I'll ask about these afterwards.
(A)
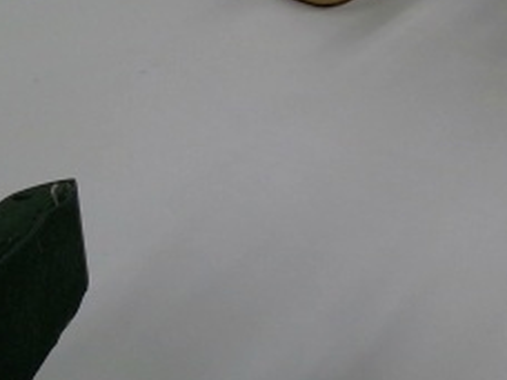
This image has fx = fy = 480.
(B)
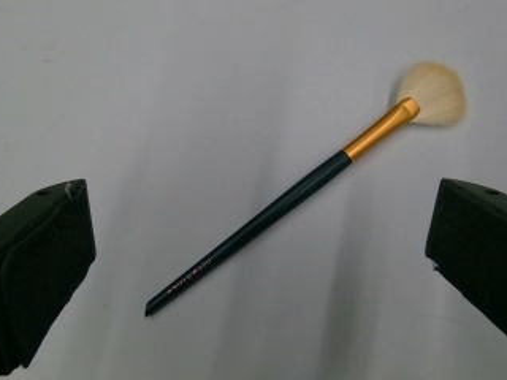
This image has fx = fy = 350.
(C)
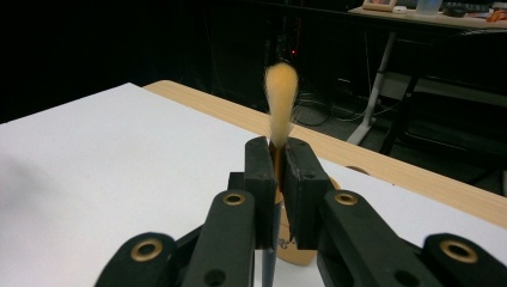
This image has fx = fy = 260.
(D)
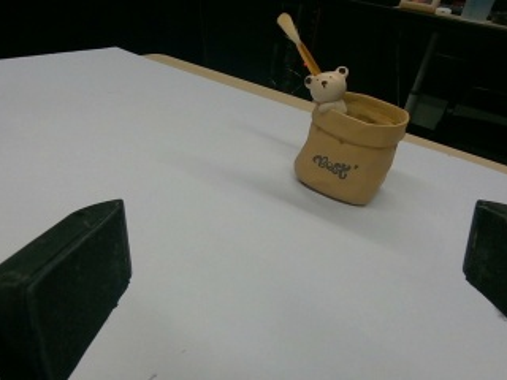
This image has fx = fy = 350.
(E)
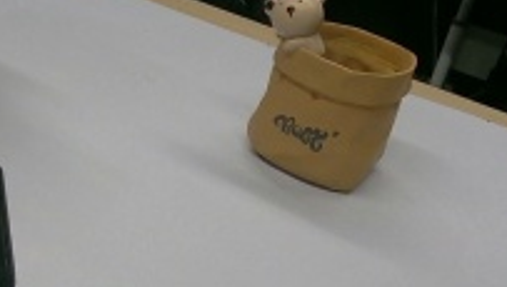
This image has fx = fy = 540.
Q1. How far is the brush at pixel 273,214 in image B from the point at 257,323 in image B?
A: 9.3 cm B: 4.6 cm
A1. B

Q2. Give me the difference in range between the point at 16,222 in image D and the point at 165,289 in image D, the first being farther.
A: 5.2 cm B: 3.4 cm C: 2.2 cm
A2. B

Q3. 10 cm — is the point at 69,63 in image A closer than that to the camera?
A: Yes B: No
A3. B

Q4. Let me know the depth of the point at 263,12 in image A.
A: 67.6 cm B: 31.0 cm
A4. B

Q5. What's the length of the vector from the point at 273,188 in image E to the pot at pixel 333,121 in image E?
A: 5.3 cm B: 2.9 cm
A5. A

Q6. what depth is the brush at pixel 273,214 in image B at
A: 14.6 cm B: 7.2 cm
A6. A

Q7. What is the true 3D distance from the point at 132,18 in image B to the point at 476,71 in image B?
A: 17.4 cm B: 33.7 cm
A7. A

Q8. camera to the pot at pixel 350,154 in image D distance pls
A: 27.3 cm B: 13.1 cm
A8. A

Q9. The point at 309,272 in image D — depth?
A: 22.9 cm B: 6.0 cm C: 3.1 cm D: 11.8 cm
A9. A

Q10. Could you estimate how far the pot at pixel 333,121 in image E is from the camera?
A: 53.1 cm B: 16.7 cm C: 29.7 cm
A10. C

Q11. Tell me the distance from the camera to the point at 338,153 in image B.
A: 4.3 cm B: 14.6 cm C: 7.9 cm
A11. B

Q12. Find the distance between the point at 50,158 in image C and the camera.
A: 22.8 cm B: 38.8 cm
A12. B

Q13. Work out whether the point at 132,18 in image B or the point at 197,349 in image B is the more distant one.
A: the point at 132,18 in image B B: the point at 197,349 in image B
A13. A

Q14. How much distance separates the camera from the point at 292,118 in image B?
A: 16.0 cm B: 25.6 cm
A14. A

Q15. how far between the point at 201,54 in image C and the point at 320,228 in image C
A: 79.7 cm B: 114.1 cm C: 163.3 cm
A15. C

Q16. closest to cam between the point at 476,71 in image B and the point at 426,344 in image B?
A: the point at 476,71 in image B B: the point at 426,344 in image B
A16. B

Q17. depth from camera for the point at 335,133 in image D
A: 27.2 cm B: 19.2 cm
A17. A

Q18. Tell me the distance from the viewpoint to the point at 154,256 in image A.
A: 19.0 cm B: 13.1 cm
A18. A

